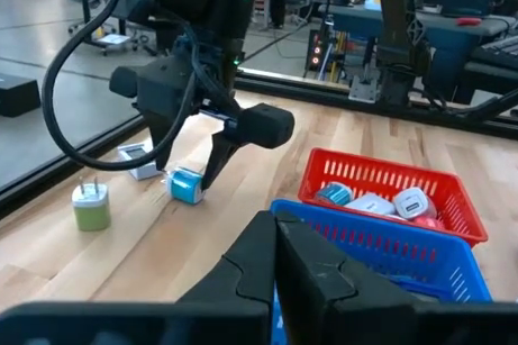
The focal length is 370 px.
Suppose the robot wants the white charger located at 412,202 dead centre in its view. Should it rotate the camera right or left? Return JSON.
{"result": "right"}
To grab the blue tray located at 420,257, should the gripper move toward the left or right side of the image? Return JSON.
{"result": "right"}
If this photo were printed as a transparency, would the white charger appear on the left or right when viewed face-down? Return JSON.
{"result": "left"}
